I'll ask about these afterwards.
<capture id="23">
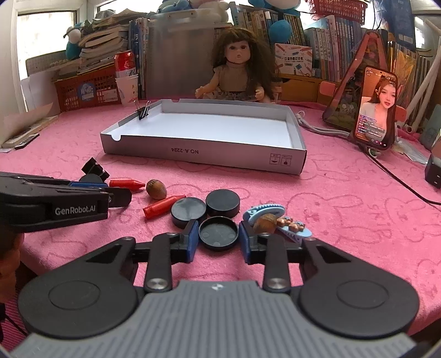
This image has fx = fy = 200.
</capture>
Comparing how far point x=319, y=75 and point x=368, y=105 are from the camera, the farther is point x=319, y=75.
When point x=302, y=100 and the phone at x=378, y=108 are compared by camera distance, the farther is point x=302, y=100.
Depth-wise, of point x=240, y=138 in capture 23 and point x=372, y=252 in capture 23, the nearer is point x=372, y=252 in capture 23.
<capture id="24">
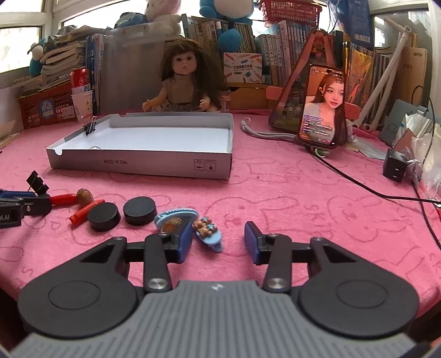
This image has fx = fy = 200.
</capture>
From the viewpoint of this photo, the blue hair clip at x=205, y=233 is 16 cm away.
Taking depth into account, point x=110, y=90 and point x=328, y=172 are 68 cm apart.
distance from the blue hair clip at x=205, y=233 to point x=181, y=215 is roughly 3 cm
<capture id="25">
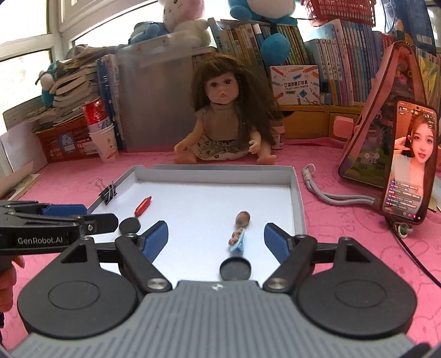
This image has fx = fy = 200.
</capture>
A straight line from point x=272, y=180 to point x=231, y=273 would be 18 cm long.
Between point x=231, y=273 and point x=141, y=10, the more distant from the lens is point x=141, y=10.
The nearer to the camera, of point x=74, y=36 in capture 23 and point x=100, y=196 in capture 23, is point x=100, y=196 in capture 23.
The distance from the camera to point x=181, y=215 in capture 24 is 17 cm.
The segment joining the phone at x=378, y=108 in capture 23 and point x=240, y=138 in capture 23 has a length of 28 cm.
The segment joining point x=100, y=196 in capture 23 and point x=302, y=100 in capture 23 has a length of 62 cm.
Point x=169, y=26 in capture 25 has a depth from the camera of 49 cm.
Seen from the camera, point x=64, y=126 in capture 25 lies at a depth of 55 cm.
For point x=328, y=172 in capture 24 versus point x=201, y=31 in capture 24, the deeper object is point x=201, y=31 in capture 24.
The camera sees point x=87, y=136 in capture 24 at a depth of 37 cm.
